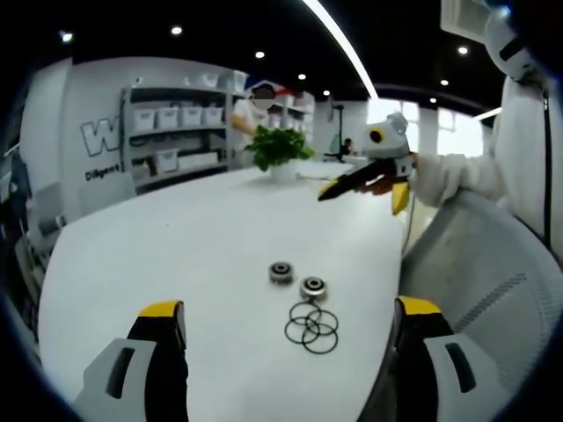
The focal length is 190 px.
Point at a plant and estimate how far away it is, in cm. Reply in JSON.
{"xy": [274, 147], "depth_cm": 86.2}
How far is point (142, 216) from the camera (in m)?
0.541
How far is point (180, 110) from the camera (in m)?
1.717
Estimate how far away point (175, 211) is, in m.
0.585
